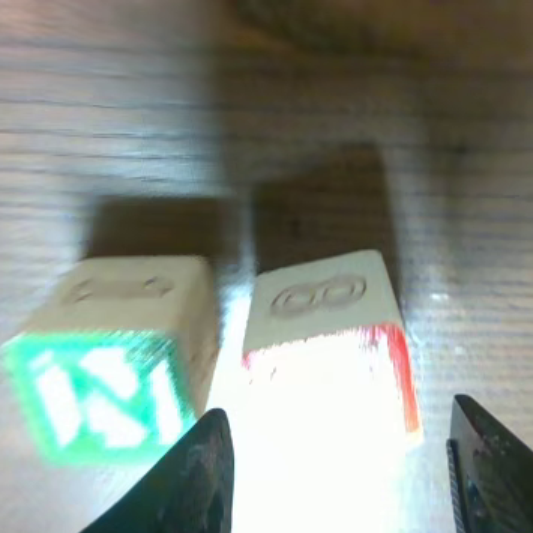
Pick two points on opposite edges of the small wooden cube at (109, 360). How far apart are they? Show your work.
True span ≈ 4.1 cm
Edge pixels: (109, 258), (109, 458)
Span in the image = 458 − 258 = 200 px
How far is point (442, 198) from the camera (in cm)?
10.6
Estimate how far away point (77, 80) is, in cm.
9.2
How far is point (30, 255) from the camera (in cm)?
10.8
